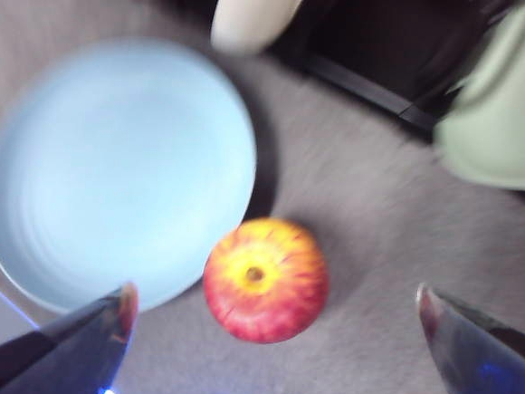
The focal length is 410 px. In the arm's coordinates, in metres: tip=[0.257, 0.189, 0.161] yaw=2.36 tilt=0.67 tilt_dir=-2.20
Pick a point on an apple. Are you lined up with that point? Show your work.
Apple: at (266, 271)
Going straight down, the gripper lands at: (302, 324)
Gap right in the image ~ -0.018 m
Gap up in the image ~ 0.027 m
Image right, in the arm's axes = (cos(yaw), sin(yaw)) = (cos(2.36), sin(2.36)) = (-0.710, 0.704)
Image up, in the arm's axes = (-sin(yaw), cos(yaw)) = (-0.704, -0.710)
Move = gap right * image right + gap up * image up = -0.018 * (-0.710, 0.704) + 0.027 * (-0.704, -0.710) = (-0.006, -0.032) m
New position = tip + move = (0.257, 0.189) + (-0.006, -0.032) = (0.251, 0.157) m
Length of the move = sqrt((-0.006)**2 + (-0.032)**2) = 0.033 m
Lined up (within 0.02 m)? 0.033 >= 0.02, so no
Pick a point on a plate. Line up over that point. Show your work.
Plate: at (121, 174)
Going straight down, the gripper lands at: (302, 324)
Gap right in the image ~ -0.138 m
Gap up in the image ~ 0.111 m
Image right, in the arm's axes = (cos(yaw), sin(yaw)) = (cos(2.36), sin(2.36)) = (-0.710, 0.704)
Image up, in the arm's axes = (-sin(yaw), cos(yaw)) = (-0.704, -0.710)
Move = gap right * image right + gap up * image up = -0.138 * (-0.710, 0.704) + 0.111 * (-0.704, -0.710) = (0.020, -0.176) m
New position = tip + move = (0.257, 0.189) + (0.020, -0.176) = (0.277, 0.013) m
Length of the move = sqrt(0.020**2 + (-0.176)**2) = 0.177 m
Lined up before moving (within 0.02 m)? 0.177 >= 0.02, so no
